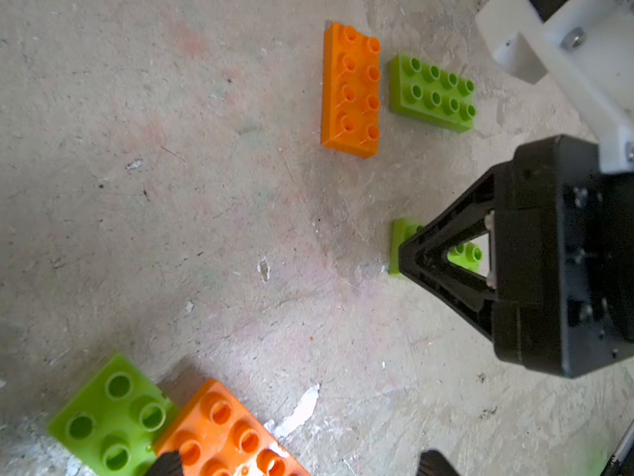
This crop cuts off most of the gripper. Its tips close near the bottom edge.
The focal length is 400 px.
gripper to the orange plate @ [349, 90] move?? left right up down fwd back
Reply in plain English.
Measured from the fingertips in the gripper frame, the orange plate @ [349, 90] lies 0.024 meters to the right, 0.063 meters up and 0.161 meters forward.
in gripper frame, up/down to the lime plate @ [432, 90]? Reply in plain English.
The gripper's vertical error to the lime plate @ [432, 90], expressed in its own frame, is 0.058 meters up.
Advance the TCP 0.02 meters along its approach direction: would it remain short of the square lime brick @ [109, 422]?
yes
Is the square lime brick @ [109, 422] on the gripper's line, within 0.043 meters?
no
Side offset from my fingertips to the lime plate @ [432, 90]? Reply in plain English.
The lateral move that lines the hand up with the lime plate @ [432, 90] is 0.080 meters to the right.
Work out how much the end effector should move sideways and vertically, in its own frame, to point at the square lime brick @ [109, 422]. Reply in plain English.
The alignment correction needed for the square lime brick @ [109, 422] in the gripper's own frame is 0.070 meters to the left and 0.028 meters down.
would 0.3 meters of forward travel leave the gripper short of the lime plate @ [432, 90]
no
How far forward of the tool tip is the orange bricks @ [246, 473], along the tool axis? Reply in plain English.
The approach depth from the fingertips to the orange bricks @ [246, 473] is about 0.040 meters.
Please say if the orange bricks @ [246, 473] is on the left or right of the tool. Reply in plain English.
The orange bricks @ [246, 473] lie to the gripper's left.
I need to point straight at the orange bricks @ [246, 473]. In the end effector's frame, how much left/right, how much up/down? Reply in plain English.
The in-plane displacement from the gripper axis to the orange bricks @ [246, 473] amounts to 0.023 meters to the left and 0.055 meters down.
